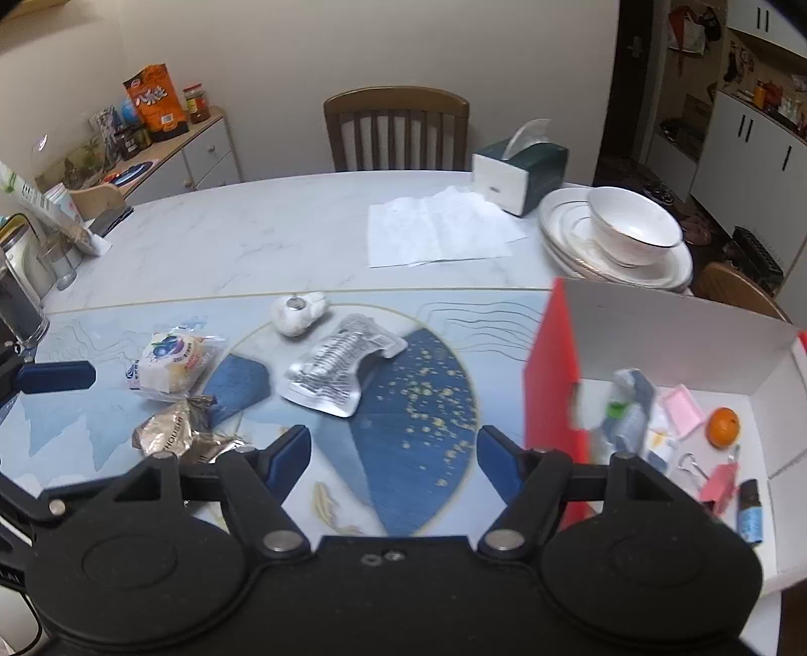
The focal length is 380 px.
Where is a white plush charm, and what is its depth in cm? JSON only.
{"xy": [292, 313], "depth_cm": 34.4}
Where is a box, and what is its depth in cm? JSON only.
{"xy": [517, 183], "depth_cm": 44.3}
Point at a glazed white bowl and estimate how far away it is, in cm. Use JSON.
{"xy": [651, 231], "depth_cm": 34.2}
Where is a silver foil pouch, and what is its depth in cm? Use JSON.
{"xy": [323, 381], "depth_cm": 30.9}
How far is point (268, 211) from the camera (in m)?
0.525
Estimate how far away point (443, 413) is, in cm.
29.8
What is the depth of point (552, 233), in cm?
36.9
